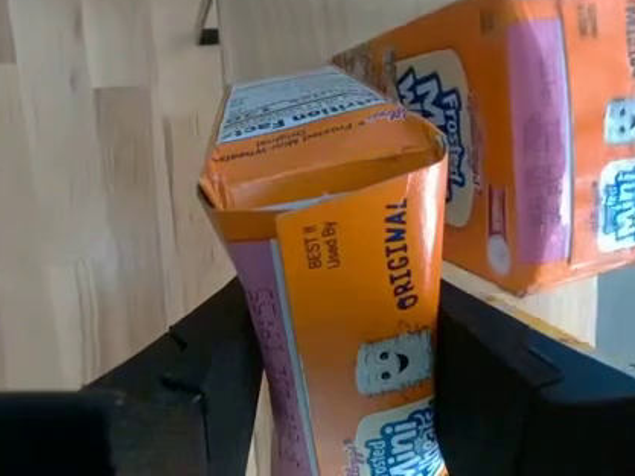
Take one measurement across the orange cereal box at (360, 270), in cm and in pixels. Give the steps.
Actual size ~ 3.2 cm
Endpoints: (236, 270), (440, 270)
Size in the image = 440 - 236 = 204 px
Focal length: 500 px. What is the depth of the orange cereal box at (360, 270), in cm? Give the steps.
Depth = focal length * actual size / size in the image = 500 * 3.2 / 204 = 7.8 cm
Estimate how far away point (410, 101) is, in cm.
15.3
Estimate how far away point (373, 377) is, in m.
0.080
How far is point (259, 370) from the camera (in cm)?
9.2
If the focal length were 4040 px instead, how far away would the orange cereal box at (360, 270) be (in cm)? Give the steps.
Depth = focal length * actual size / size in the image = 4040 * 3.2 / 204 = 63.4 cm
